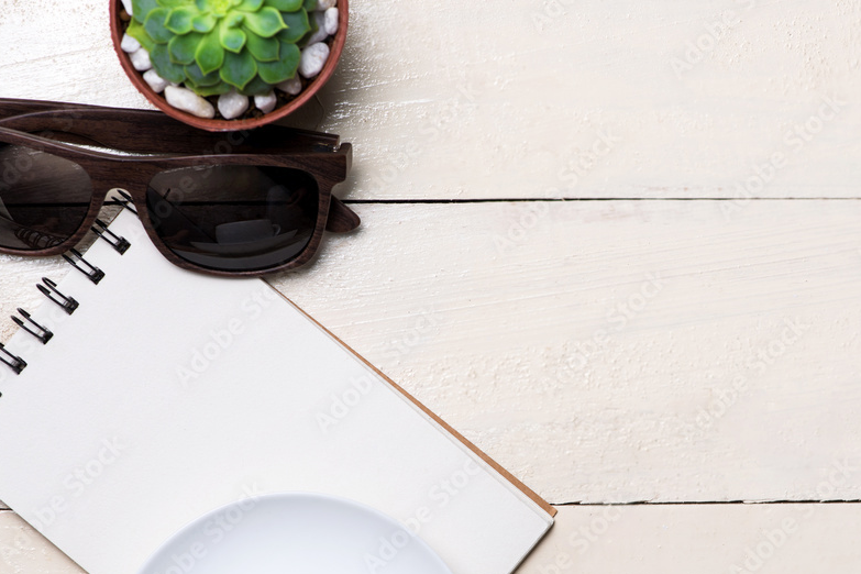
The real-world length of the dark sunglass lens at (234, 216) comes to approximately 2.3 inches.
